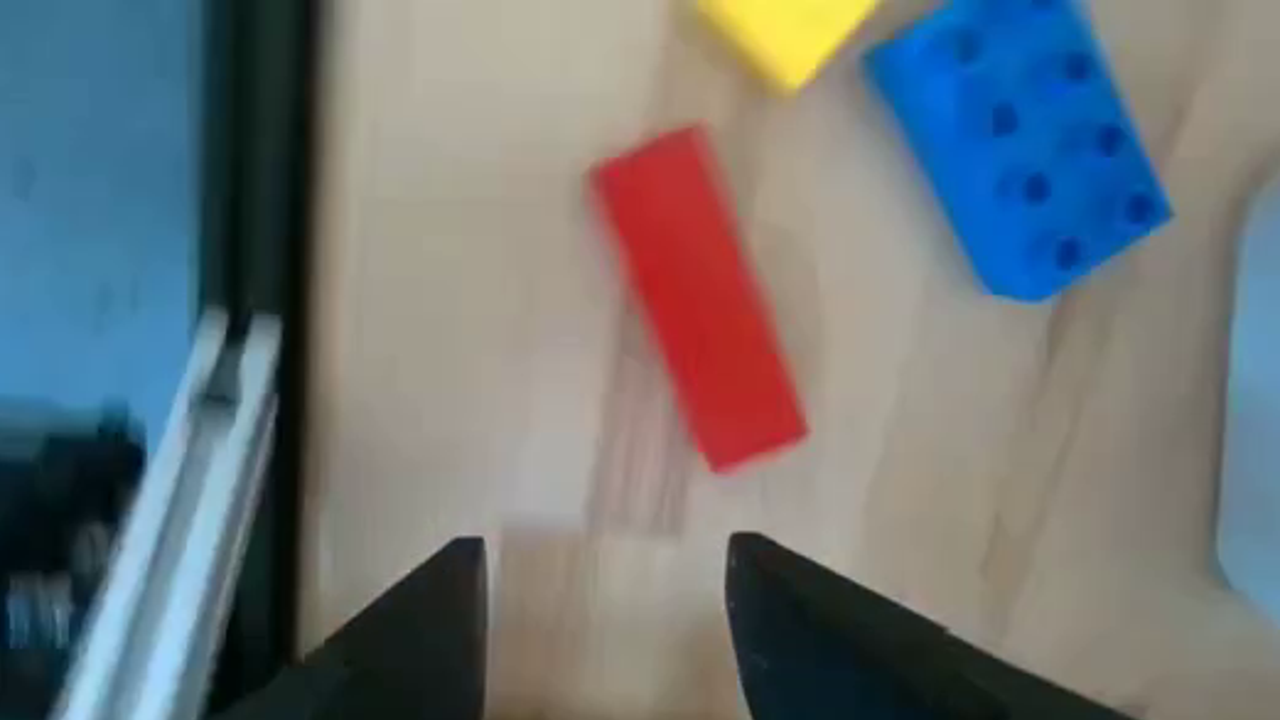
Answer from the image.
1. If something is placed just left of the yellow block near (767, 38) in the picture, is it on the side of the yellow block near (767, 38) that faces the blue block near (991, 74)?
no
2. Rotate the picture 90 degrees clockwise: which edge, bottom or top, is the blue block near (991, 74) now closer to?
bottom
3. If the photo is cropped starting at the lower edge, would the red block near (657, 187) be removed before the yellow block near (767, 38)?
yes
